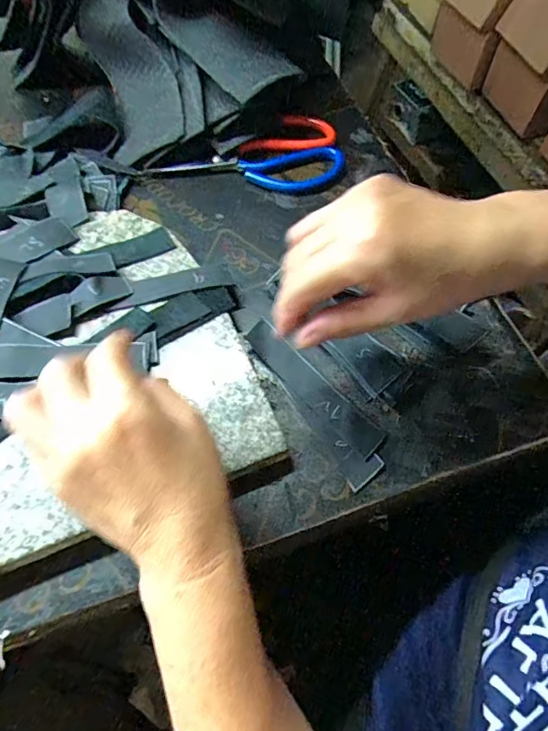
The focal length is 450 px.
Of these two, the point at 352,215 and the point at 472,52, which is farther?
the point at 472,52

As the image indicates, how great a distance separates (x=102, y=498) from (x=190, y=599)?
6.3 centimetres

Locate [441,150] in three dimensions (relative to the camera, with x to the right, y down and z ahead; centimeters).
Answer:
(44.8, -57.5, 120.9)

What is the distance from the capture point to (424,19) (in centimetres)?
106.6

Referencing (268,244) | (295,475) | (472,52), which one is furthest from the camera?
(472,52)

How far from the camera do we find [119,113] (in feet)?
1.519

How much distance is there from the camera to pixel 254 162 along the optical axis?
0.439 meters

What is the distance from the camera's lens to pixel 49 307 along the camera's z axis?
0.331 m

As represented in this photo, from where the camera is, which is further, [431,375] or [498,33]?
[498,33]

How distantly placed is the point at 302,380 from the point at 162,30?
358 mm

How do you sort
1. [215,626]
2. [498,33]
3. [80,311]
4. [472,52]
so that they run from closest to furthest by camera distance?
[215,626], [80,311], [498,33], [472,52]

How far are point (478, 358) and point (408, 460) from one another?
0.324 ft

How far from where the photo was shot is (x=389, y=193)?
0.730ft

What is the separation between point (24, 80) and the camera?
0.511m

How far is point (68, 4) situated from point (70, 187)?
0.198 metres

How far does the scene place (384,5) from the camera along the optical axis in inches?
47.55

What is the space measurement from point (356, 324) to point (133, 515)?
0.478ft

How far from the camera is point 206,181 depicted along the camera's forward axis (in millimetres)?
439

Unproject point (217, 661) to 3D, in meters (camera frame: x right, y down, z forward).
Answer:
(-0.026, 0.135, 0.206)

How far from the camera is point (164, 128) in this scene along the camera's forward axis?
0.431m

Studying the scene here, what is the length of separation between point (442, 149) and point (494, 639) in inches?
48.60

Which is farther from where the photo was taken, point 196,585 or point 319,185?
point 319,185

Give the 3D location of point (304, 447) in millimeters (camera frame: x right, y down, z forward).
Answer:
(21, 56, 307)
